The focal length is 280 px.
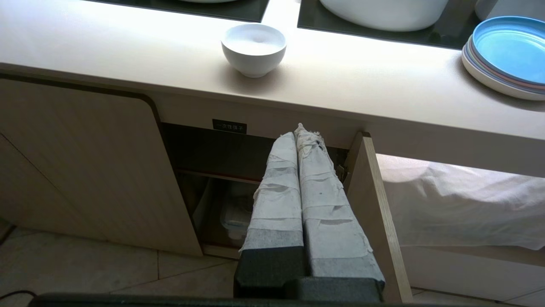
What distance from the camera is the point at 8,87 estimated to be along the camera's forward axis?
0.518 metres

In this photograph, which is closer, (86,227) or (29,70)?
(29,70)

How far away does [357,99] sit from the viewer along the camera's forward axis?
486 mm

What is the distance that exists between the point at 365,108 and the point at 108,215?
0.922 meters

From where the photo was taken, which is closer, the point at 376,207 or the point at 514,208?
the point at 376,207

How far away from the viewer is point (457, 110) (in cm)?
48.8

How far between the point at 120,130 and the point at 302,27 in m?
0.465

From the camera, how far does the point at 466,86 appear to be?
54.2 cm

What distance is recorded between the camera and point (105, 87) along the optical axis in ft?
1.641

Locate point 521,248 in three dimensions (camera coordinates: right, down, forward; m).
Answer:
(0.846, 0.321, 0.931)

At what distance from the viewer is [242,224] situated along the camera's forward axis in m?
1.018

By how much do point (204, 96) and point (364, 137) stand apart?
28.8cm

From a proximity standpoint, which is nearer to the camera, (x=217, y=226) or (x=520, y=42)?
(x=520, y=42)

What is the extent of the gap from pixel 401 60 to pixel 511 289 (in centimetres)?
106.5

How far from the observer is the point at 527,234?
896mm

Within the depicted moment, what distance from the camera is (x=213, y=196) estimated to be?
3.880 feet

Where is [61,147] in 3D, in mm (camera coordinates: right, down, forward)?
(-512, -18, 654)

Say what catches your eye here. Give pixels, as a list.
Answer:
- dish (253, 48)
